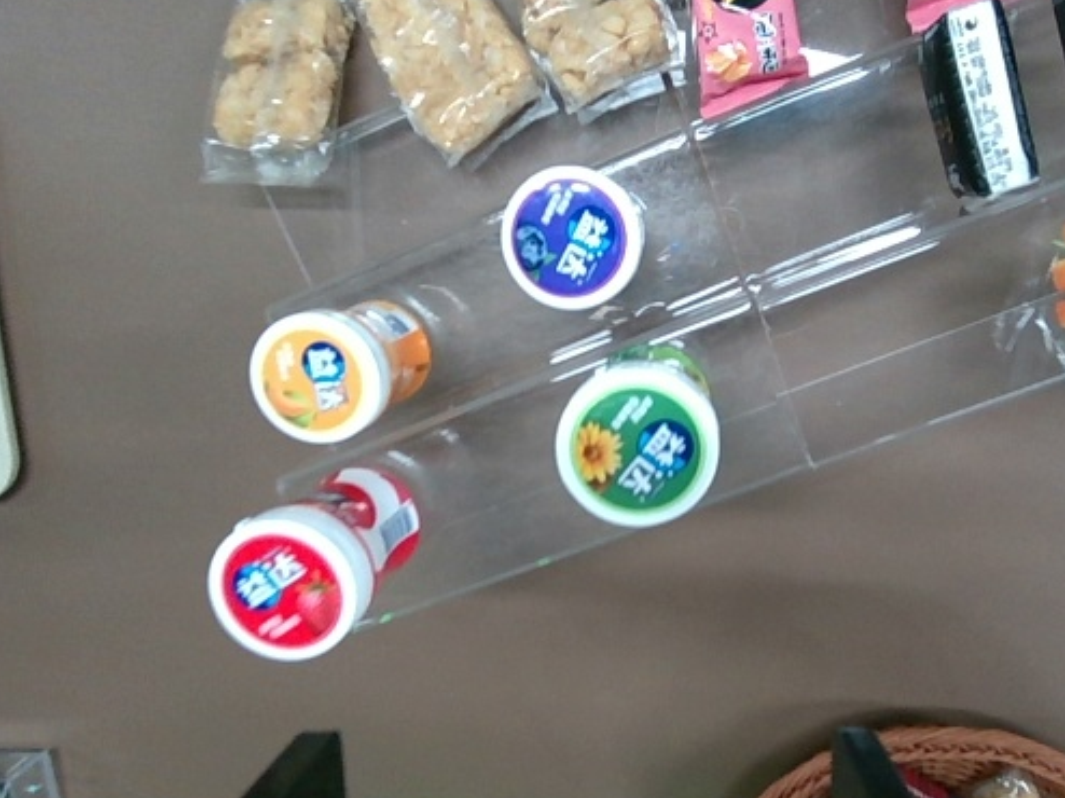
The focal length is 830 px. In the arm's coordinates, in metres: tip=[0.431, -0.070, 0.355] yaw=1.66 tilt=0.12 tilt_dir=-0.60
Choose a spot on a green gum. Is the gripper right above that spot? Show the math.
Green gum: pixel (639, 443)
Where the gripper would land: (650, 522)
Gap right in the image ~ -0.004 m
Gap up in the image ~ 0.027 m
Image right, in the arm's axes = (cos(yaw), sin(yaw)) = (cos(1.66), sin(1.66)) = (-0.089, 0.996)
Image up, in the arm's axes = (-sin(yaw), cos(yaw)) = (-0.996, -0.089)
Move = gap right * image right + gap up * image up = -0.004 * (-0.089, 0.996) + 0.027 * (-0.996, -0.089) = (-0.027, -0.006) m
New position = tip + move = (0.431, -0.070) + (-0.027, -0.006) = (0.404, -0.076) m
Distance to move = sqrt((-0.027)**2 + (-0.006)**2) = 0.028 m
Lined up (within 0.02 m)? 0.028 >= 0.02, so no
